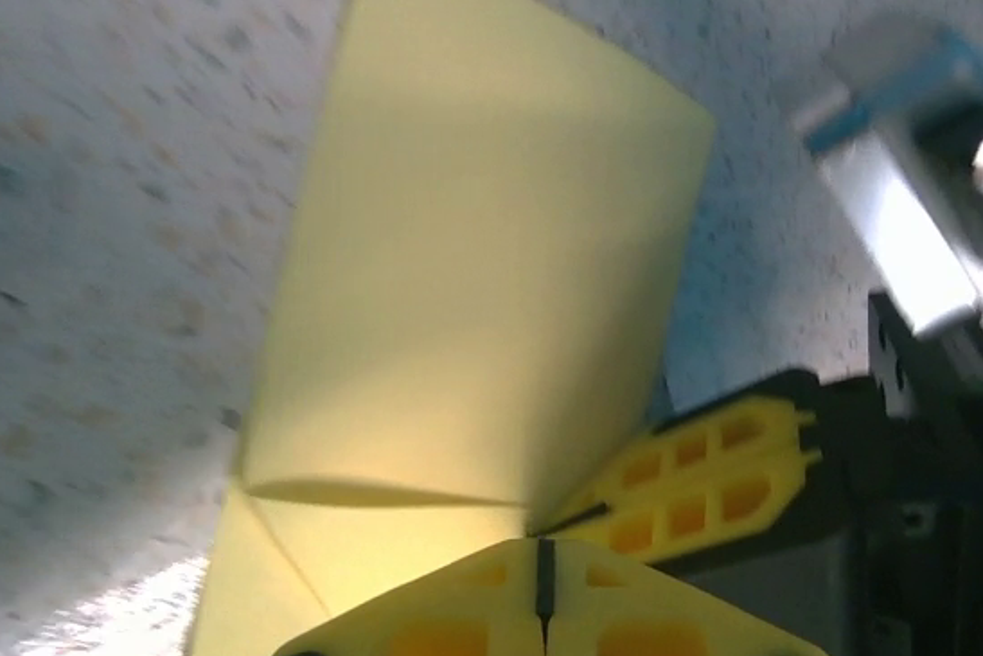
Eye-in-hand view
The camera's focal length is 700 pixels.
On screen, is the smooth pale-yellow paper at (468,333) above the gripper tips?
Yep.
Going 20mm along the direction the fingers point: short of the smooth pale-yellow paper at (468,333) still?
Yep.
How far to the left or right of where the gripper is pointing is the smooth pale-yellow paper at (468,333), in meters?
Left by 0.016m.
